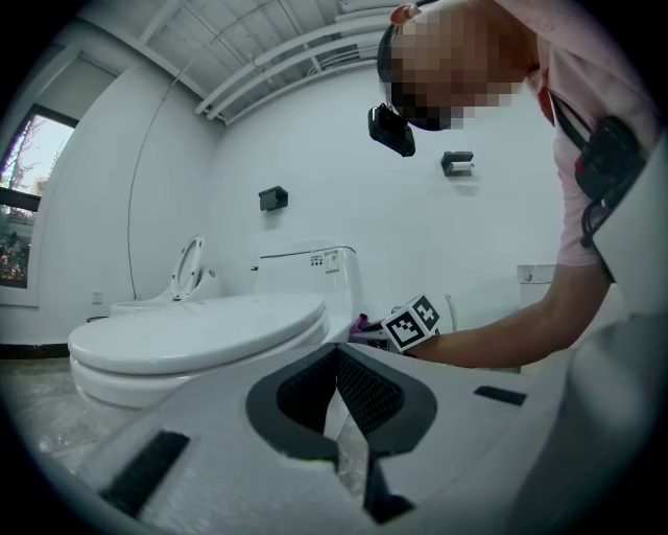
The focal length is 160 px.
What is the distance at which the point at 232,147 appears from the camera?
1335 millimetres

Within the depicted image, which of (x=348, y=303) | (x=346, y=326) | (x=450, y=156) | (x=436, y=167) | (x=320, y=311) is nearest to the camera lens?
(x=320, y=311)

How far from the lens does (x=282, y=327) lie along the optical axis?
173 mm

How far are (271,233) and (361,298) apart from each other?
2.520 feet

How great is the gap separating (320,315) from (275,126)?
5.657ft

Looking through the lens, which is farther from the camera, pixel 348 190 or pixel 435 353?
pixel 348 190

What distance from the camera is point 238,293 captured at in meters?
1.087

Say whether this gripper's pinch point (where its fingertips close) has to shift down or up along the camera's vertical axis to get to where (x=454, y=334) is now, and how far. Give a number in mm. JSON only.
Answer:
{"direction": "down", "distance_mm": 74}

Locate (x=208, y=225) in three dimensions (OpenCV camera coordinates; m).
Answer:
(-1.247, -0.415, 1.303)

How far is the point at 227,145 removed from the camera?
4.545ft

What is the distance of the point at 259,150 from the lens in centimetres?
116.0

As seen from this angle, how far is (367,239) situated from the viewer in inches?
31.96

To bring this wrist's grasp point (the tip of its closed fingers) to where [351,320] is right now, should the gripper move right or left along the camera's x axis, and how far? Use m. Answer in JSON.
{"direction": "right", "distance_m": 0.041}

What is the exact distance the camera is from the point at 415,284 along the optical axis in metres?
0.719

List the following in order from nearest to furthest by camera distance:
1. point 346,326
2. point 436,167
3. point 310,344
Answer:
point 310,344
point 346,326
point 436,167

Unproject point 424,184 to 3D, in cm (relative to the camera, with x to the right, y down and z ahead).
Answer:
(49.6, -44.9, 73.0)

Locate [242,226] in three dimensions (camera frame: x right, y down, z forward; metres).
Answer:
(-0.713, -0.319, 1.121)

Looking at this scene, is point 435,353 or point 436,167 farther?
point 436,167

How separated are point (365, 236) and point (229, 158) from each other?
5.664 feet

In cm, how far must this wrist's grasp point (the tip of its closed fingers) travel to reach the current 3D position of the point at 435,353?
24.1

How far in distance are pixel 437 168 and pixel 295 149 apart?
98.7 centimetres

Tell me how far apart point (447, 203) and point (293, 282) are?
33.40 inches

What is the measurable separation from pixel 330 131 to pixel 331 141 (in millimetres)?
118

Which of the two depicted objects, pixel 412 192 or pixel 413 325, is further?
pixel 412 192

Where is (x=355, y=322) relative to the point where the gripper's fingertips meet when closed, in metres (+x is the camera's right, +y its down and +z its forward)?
(0.051, 0.095, 0.294)

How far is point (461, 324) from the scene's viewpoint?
2.061 ft

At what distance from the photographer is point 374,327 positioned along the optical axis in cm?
36.8
